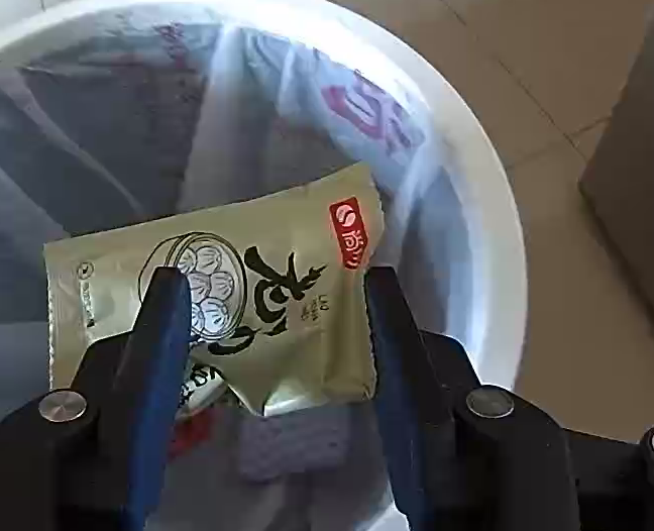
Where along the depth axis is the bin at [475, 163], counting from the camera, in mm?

That's 183mm.

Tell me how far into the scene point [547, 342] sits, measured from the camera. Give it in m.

About 0.654m from the camera.

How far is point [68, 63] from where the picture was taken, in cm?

I'd estimate 23.8cm.

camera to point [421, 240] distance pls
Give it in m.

Estimated at 0.226m.

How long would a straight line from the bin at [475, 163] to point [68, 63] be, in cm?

17.4cm

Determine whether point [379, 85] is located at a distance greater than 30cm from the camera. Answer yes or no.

no

